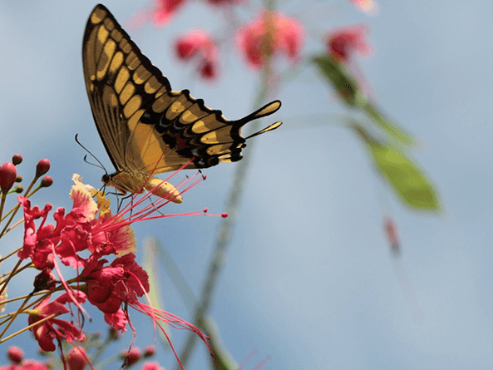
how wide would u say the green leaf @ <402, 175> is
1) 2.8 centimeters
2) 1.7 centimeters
2
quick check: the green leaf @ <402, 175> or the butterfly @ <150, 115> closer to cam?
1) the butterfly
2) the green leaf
1
